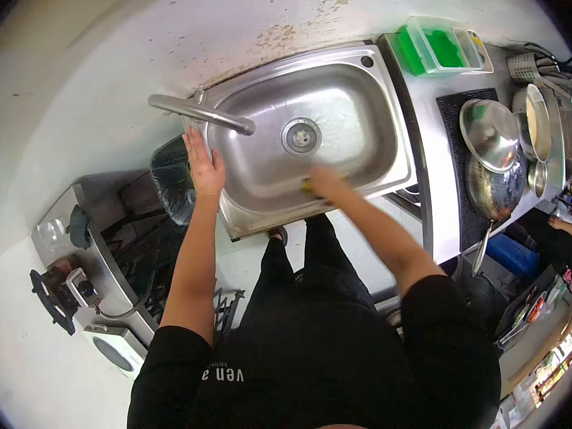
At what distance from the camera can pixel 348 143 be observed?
57.5cm

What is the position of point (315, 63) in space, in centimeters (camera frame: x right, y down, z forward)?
(6.8, -33.3, 39.7)

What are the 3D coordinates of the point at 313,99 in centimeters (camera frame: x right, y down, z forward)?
(7.8, -32.2, 55.4)

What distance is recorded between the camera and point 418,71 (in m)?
0.344

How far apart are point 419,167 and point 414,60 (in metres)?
0.265

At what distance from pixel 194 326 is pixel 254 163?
1.431 ft

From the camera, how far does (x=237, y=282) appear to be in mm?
1529

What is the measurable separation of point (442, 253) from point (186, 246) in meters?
0.633

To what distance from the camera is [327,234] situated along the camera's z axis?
35.17 inches

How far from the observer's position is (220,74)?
365 millimetres

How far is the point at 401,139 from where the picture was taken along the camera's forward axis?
439 millimetres

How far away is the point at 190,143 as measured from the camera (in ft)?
1.400

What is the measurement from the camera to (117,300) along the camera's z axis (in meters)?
0.604

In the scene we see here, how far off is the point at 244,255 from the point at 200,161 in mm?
1108

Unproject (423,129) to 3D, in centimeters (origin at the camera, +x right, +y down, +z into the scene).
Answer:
(31.5, -19.3, 40.0)

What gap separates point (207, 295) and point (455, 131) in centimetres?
63.7

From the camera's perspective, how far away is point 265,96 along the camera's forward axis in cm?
50.9
